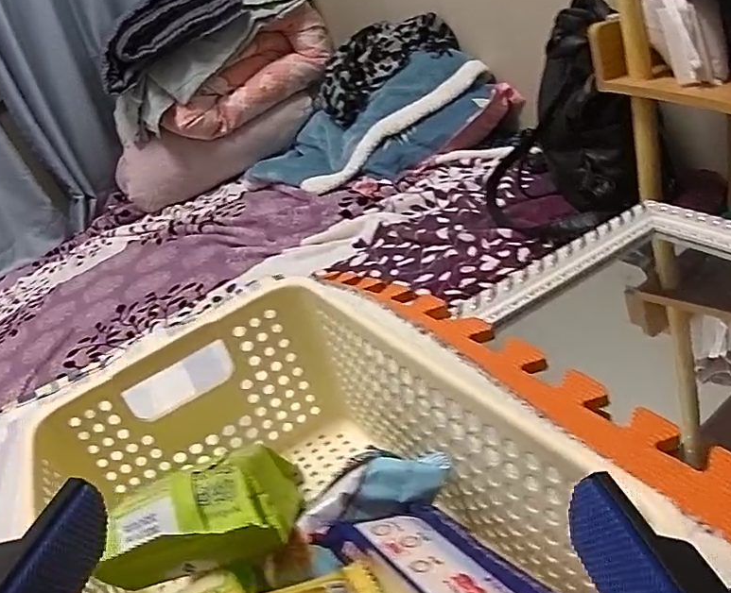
Which has the lower depth value, the point at (472,448) or the point at (85,76)? Answer: The point at (472,448).
The point at (357,70) is how far from the camera? Answer: 1.22 m.
How far is the point at (450,560) from where the picture was taken? Answer: 0.19 m.
From the camera, how far is the point at (152,563)? Answer: 0.21 m.
